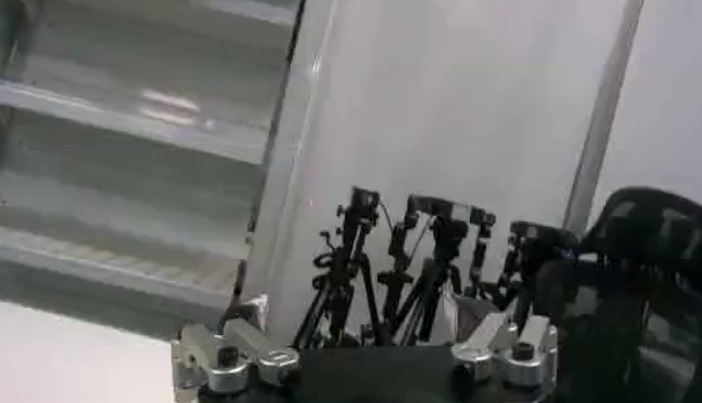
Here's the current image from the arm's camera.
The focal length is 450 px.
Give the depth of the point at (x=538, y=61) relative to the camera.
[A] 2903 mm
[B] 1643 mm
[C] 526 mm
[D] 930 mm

[B] 1643 mm

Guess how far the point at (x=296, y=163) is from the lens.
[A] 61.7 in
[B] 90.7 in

[A] 61.7 in

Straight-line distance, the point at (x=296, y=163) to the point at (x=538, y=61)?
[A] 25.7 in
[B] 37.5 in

[B] 37.5 in

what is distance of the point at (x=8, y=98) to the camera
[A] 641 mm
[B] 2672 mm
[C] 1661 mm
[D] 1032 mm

[D] 1032 mm

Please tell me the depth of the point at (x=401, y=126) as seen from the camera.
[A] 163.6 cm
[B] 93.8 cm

[A] 163.6 cm

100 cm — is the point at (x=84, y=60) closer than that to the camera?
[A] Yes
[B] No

[B] No

